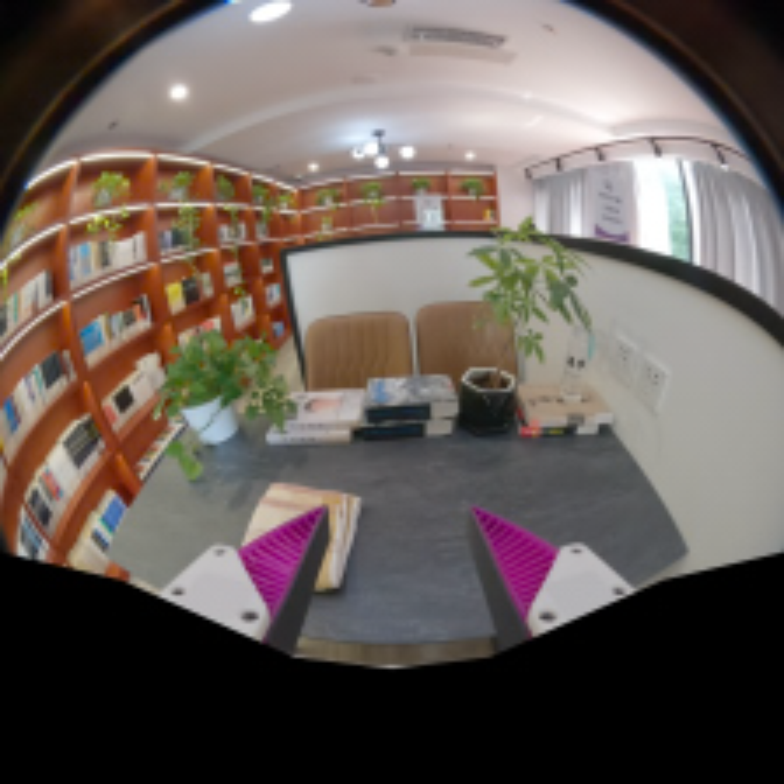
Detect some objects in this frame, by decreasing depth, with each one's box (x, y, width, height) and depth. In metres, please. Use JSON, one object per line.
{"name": "green potted plant", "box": [360, 182, 25, 38], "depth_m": 4.073}
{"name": "green potted plant", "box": [410, 178, 20, 18], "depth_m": 4.013}
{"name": "green potted plant", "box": [458, 178, 28, 22], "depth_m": 3.869}
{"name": "brown chair", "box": [416, 301, 102, 87], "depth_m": 1.226}
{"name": "brown chair", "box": [304, 312, 109, 80], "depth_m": 1.172}
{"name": "book", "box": [284, 388, 80, 46], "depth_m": 0.749}
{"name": "book", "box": [364, 374, 94, 50], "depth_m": 0.689}
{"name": "book", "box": [518, 385, 94, 42], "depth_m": 0.681}
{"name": "white plant pot", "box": [182, 399, 56, 45], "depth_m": 0.674}
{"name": "black plant pot", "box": [458, 368, 56, 66], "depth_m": 0.650}
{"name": "green potted plant", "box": [154, 332, 140, 148], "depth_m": 0.611}
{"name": "white wall socket", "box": [612, 332, 28, 56], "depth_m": 0.549}
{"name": "book", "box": [245, 483, 115, 109], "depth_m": 0.499}

